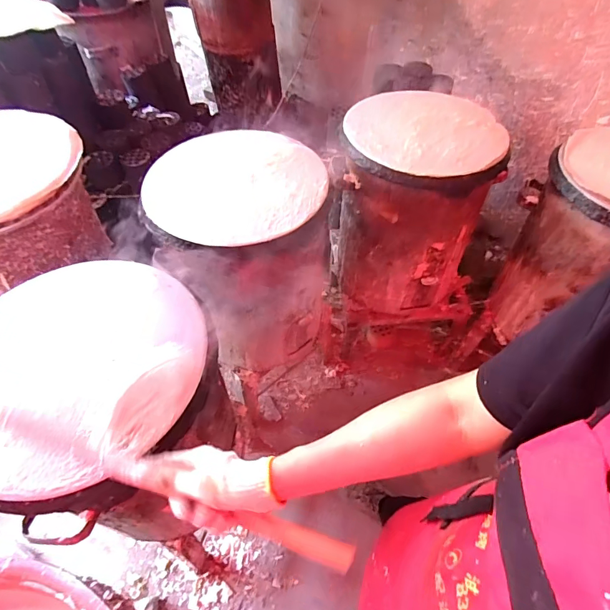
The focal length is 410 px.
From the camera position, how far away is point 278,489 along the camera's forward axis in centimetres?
41.3

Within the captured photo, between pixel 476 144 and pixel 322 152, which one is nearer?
pixel 476 144

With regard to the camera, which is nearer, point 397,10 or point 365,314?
point 365,314

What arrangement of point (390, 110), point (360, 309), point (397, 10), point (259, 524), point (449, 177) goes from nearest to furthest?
point (259, 524), point (449, 177), point (390, 110), point (360, 309), point (397, 10)

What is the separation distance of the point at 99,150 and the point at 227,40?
0.95 m

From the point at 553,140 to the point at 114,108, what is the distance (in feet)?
5.39

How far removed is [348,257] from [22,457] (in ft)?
3.03

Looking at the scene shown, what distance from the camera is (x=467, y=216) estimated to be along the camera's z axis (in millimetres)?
999

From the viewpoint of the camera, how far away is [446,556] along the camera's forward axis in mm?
409

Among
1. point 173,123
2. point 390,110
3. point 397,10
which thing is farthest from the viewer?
point 397,10

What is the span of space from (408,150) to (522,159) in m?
1.09

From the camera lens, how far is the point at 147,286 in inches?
26.52

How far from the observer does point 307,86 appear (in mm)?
2472

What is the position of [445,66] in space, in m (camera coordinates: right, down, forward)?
(0.596, -1.012, 1.729)

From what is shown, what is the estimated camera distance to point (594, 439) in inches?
9.49

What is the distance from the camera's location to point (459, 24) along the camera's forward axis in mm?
1591

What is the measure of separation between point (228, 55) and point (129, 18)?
492mm

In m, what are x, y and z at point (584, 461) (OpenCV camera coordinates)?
(0.167, 0.094, 0.244)

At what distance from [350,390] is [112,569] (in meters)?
0.91

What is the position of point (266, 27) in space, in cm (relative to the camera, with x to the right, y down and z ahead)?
(-19.7, -140.2, 205.8)

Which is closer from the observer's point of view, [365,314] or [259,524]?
[259,524]

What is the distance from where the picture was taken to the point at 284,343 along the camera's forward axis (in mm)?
1121

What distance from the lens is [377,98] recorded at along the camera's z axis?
3.470 ft
